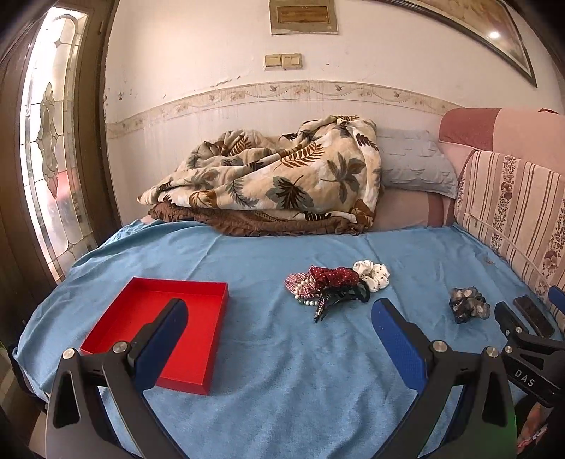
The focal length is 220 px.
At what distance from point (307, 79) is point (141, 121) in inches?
35.70

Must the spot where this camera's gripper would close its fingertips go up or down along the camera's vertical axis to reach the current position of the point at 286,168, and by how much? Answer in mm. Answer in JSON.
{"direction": "up", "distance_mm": 250}

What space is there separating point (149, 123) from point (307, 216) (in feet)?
3.255

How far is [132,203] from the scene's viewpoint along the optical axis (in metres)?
1.101

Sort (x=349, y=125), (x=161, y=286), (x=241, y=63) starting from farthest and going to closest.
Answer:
(x=241, y=63), (x=349, y=125), (x=161, y=286)

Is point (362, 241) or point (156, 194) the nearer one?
point (362, 241)

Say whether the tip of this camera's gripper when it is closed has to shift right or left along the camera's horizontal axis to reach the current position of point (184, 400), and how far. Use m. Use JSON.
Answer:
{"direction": "left", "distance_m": 0.130}

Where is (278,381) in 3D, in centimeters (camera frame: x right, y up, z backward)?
(-0.3, -20.0, -25.1)

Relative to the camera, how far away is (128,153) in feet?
3.189

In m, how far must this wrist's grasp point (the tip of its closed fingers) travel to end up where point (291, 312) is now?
0.279

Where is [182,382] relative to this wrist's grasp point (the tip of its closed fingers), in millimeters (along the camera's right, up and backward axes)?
(-125, -151, -79)

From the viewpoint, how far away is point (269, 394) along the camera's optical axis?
23.1 cm

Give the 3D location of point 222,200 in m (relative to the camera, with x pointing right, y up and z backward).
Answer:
(-0.185, 0.117, -0.673)

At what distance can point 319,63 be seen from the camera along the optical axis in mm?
753

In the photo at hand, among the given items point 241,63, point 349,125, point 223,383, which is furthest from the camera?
point 241,63

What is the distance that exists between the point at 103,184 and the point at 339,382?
1.365 meters

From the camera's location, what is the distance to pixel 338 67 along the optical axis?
754mm

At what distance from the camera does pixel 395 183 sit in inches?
25.66

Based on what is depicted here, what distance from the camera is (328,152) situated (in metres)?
0.654

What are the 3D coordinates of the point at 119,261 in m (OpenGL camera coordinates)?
(-0.504, -0.077, -0.538)

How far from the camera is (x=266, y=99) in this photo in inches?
33.17

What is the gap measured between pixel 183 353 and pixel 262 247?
1.288ft

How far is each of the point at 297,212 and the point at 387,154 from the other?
0.393m

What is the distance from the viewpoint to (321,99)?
2.699ft

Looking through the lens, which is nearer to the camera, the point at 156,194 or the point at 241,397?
the point at 241,397

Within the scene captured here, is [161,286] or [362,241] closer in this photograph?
[161,286]

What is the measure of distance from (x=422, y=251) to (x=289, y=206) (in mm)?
432
